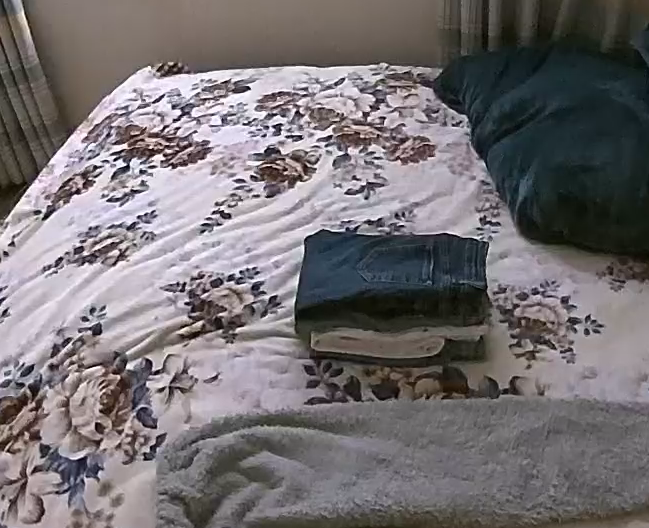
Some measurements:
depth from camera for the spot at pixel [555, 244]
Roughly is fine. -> Approx. 1.19 metres
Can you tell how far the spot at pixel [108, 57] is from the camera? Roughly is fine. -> Approx. 2.22 metres
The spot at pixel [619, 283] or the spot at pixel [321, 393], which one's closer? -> The spot at pixel [321, 393]
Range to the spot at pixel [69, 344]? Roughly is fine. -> Approx. 1.04 metres
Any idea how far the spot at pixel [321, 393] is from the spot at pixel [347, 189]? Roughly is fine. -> Approx. 0.56 metres
